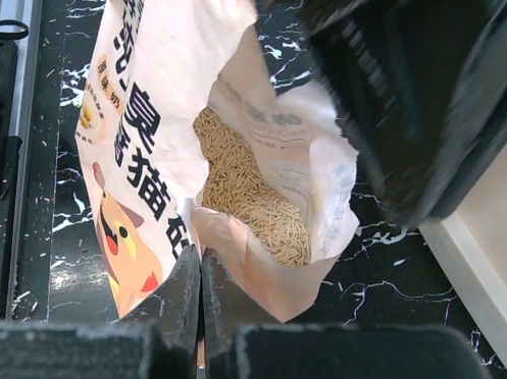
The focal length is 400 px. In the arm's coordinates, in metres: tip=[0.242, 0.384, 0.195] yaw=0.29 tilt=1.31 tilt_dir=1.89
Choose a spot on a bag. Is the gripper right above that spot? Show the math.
Bag: pixel (176, 50)
Where the gripper would land: (225, 330)
Gap right in the image: about -0.003 m
Gap up in the image: about 0.057 m
Image right, in the arm's axes = (cos(yaw), sin(yaw)) = (cos(0.29), sin(0.29)) = (0.958, 0.286)
Image up, in the arm's axes = (-sin(yaw), cos(yaw)) = (-0.286, 0.958)
Move = gap right * image right + gap up * image up = -0.003 * (0.958, 0.286) + 0.057 * (-0.286, 0.958) = (-0.019, 0.054) m
New position = tip + move = (0.242, 0.384) + (-0.019, 0.054) = (0.223, 0.438) m
Distance to move = sqrt((-0.019)^2 + 0.054^2) = 0.057 m
Lined up (within 0.02 m)? 0.057 >= 0.02, so no
